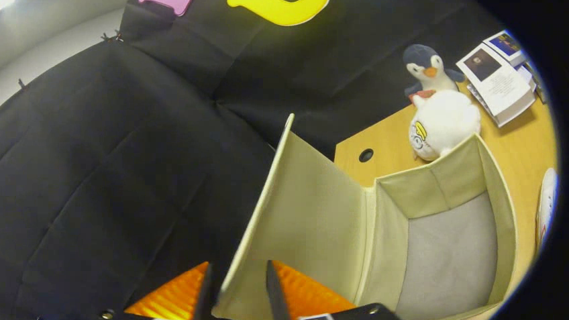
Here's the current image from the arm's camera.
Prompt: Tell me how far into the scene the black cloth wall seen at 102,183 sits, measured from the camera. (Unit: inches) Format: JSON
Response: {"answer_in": 19.4}

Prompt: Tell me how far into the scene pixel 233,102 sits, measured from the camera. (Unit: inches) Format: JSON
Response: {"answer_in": 37.0}

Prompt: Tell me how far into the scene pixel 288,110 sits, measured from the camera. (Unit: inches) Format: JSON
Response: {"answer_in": 35.2}

